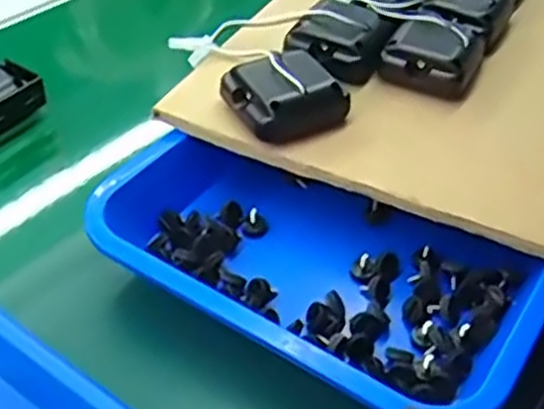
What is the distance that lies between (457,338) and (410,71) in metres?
0.19

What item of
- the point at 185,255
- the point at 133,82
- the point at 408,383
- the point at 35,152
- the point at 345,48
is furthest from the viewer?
the point at 133,82

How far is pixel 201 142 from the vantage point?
0.51 m

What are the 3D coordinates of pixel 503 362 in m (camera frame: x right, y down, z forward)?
(0.117, 0.079, 0.381)

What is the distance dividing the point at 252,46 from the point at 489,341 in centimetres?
27.3

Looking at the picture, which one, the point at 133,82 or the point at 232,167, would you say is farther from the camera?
the point at 133,82

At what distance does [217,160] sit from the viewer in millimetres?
517

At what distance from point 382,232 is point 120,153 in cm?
20.6

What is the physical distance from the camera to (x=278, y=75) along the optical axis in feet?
1.65

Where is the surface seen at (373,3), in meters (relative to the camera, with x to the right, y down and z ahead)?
(0.079, -0.156, 0.578)

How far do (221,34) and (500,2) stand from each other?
0.23 meters

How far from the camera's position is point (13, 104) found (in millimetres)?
573

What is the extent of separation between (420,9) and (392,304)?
0.24m

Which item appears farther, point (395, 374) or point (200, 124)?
point (200, 124)

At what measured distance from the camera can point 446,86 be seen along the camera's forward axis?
1.738 ft

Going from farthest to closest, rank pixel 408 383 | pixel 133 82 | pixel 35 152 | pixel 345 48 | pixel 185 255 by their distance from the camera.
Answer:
pixel 133 82, pixel 35 152, pixel 345 48, pixel 185 255, pixel 408 383

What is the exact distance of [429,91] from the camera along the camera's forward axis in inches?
21.17

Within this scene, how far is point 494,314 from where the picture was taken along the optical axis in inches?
17.36

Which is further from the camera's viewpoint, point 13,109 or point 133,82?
point 133,82

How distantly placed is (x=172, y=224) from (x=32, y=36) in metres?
0.60

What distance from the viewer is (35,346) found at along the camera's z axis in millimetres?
412

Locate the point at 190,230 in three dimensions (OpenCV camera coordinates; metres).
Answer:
(-0.052, 0.016, 0.495)

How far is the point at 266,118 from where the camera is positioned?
0.48 meters
